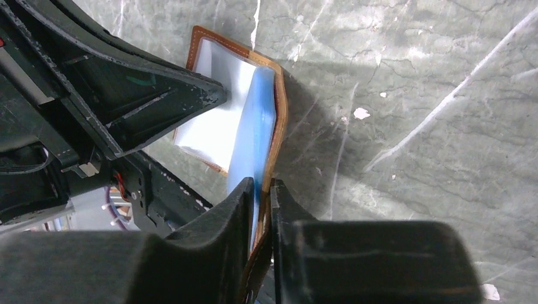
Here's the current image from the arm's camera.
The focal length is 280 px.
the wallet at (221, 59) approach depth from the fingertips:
101 millimeters.
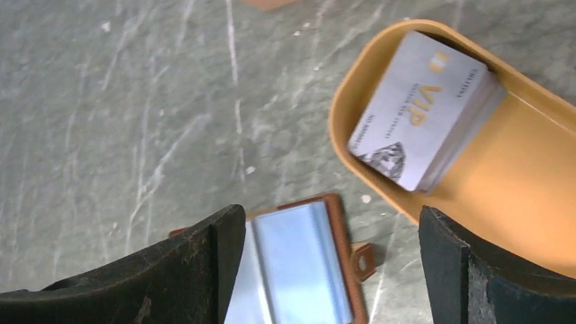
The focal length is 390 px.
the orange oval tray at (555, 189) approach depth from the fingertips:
58 millimeters.
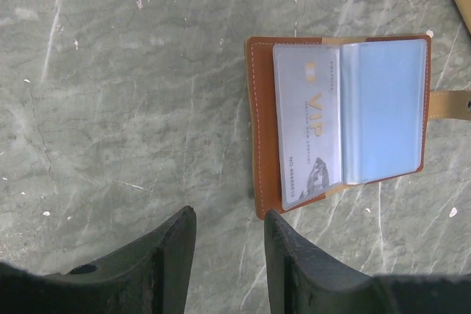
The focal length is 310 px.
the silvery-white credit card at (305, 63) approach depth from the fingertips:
83 millimeters.
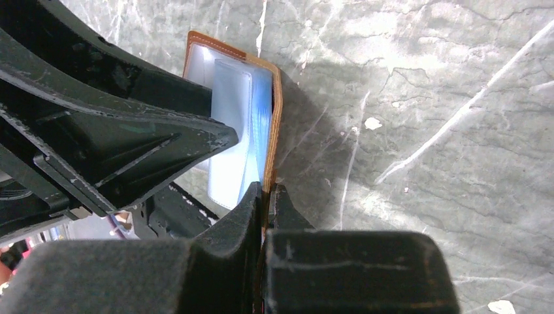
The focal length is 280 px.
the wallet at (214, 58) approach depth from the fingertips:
79 millimeters.
